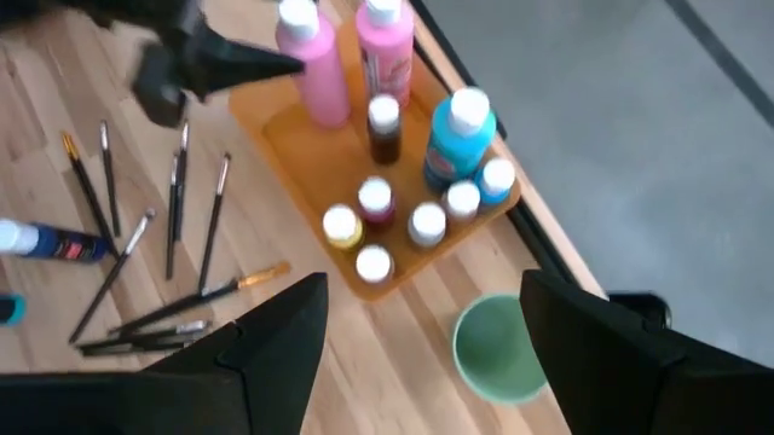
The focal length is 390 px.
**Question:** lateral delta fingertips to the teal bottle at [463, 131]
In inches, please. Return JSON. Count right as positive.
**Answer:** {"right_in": 1.5}

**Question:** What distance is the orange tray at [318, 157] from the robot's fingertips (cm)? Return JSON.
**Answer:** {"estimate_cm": 35.6}

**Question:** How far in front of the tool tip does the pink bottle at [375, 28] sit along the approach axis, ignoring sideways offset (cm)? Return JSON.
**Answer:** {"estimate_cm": 25.3}

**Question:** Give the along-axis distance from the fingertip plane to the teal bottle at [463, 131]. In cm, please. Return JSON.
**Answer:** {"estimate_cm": 19.5}

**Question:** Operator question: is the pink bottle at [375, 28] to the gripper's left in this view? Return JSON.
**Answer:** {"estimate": true}

